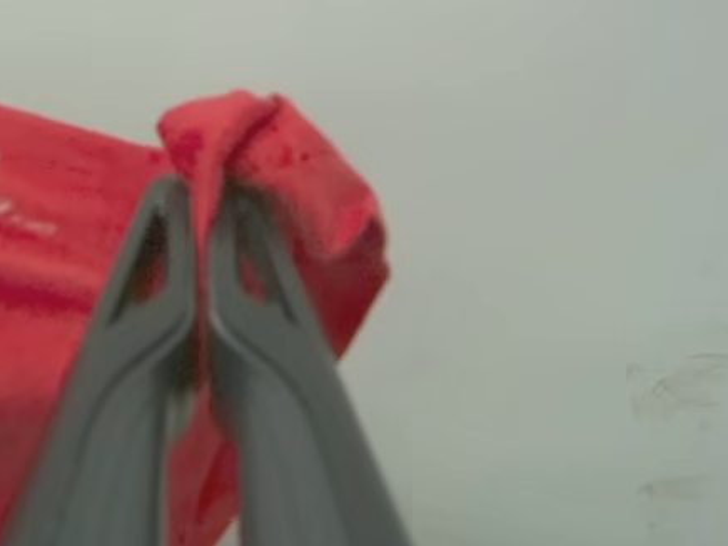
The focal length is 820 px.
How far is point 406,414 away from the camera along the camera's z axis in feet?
2.36

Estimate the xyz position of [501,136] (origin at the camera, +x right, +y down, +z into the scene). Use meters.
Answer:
(0.095, -0.098, 0.601)

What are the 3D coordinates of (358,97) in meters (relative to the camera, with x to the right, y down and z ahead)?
(-0.004, -0.126, 0.591)

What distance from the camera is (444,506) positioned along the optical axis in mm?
760

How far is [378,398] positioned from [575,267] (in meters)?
0.19

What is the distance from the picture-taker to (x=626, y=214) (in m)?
0.62

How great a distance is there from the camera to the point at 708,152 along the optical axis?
0.60 m

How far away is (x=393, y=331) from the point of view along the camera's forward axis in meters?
0.68

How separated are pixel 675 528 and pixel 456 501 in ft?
0.56

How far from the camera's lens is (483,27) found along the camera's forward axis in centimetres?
56.6

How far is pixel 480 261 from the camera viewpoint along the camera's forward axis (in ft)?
2.13

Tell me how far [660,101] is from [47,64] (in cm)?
43.8

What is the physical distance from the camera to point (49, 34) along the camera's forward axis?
0.58 m

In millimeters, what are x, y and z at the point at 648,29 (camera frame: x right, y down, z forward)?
(183, -161, 563)

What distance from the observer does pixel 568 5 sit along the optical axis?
1.827 ft
